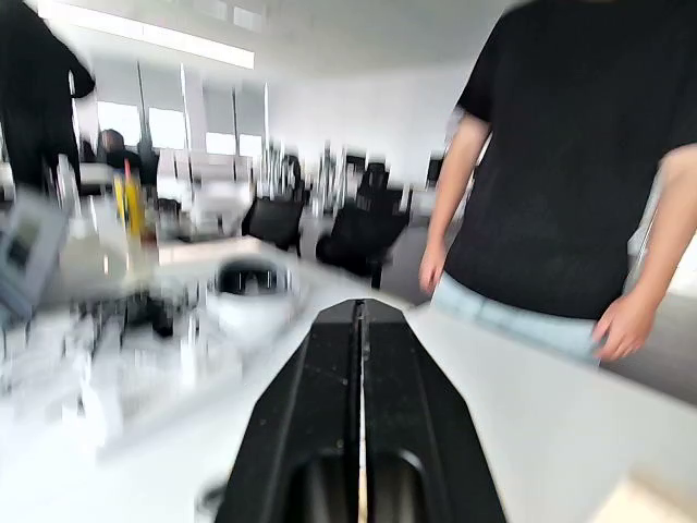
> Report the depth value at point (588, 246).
65.6 cm
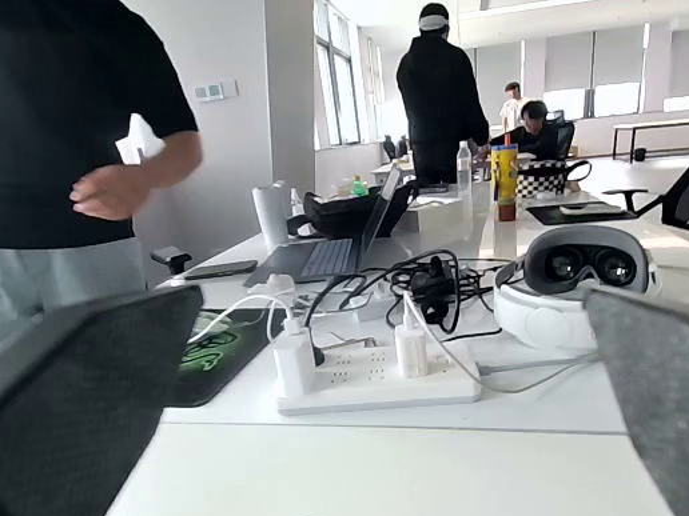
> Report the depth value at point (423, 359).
40.9 cm
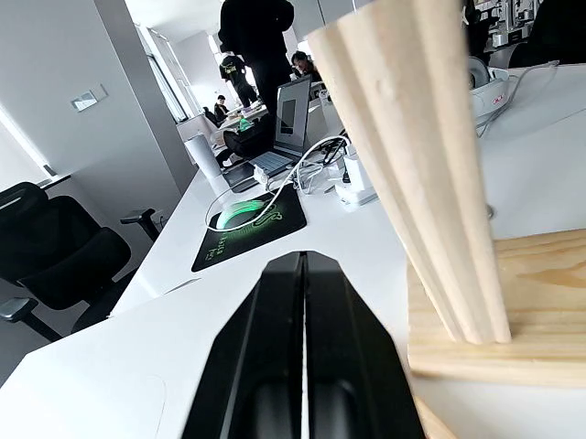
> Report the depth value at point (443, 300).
17.3 cm
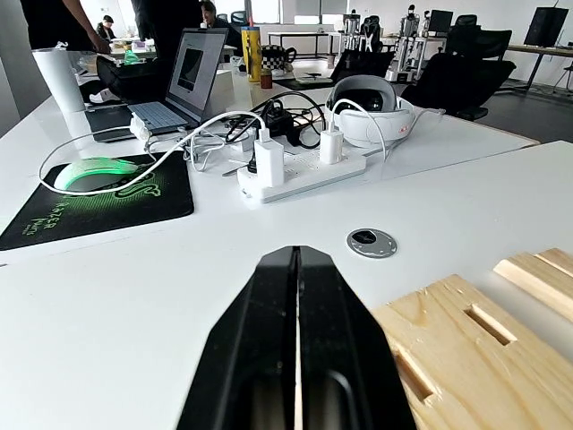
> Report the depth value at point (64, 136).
66.5 cm
